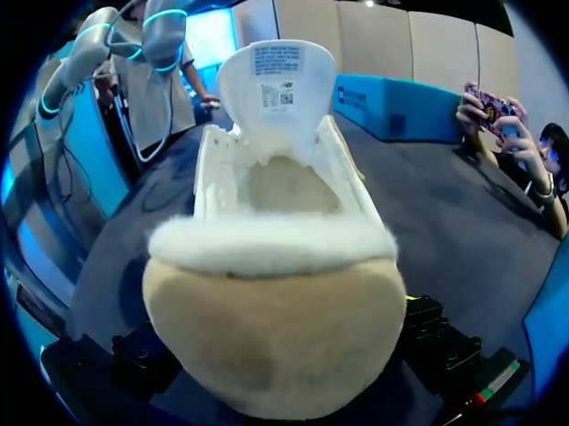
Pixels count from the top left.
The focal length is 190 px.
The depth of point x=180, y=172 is 15.2 in.
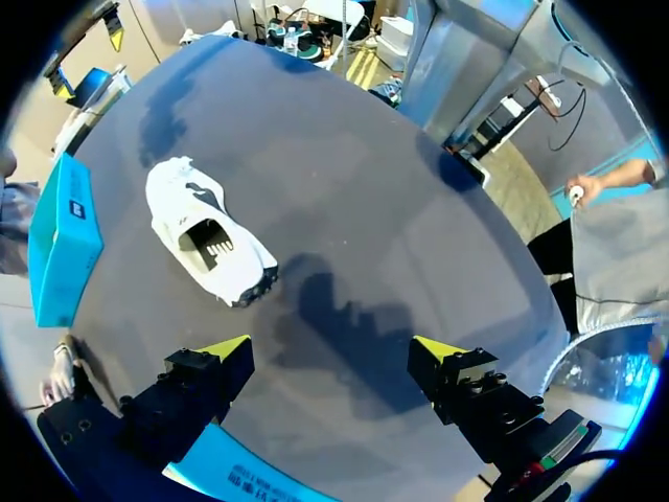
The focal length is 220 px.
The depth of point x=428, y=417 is 10.7 in.
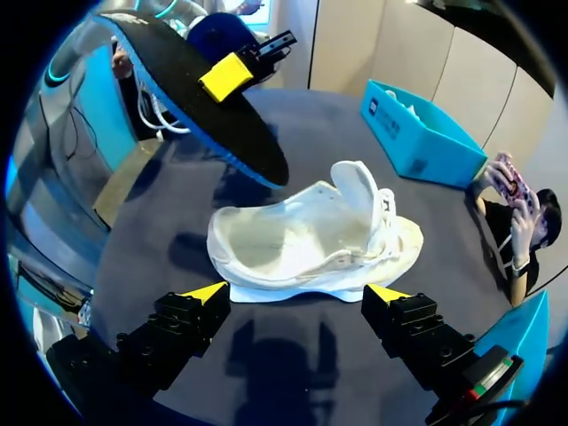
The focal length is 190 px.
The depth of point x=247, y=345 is 7.3 in.
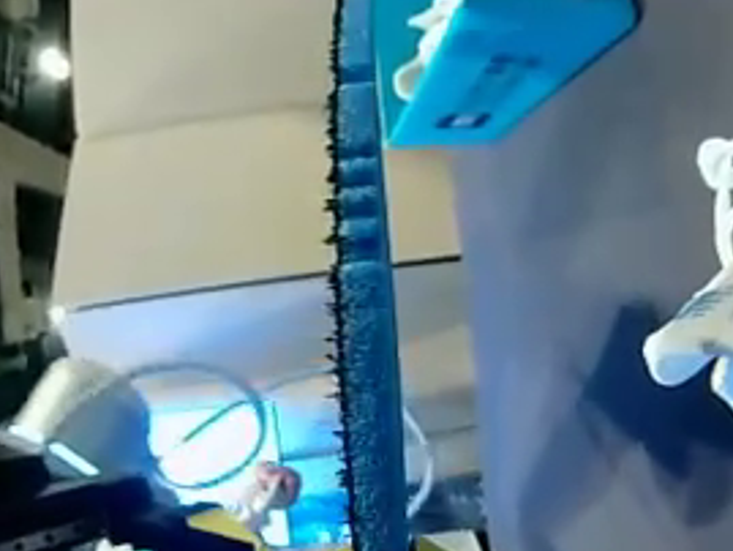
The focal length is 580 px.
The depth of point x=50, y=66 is 191.5 in.
